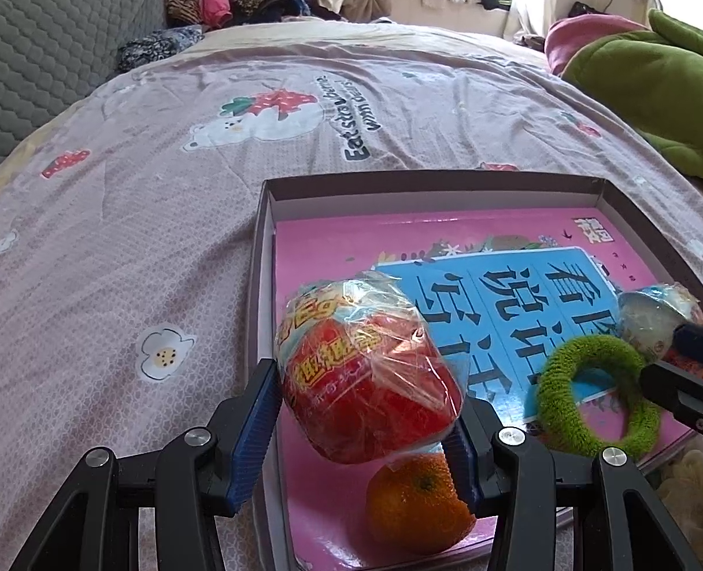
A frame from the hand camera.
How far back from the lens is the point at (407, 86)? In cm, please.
about 45.0 cm
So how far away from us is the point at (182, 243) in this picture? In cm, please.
about 22.0 cm
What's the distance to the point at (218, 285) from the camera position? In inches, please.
about 7.8 in
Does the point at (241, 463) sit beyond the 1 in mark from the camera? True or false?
true
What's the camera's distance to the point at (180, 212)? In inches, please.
about 9.6 in
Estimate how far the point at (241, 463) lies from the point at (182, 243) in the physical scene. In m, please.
about 0.183 m
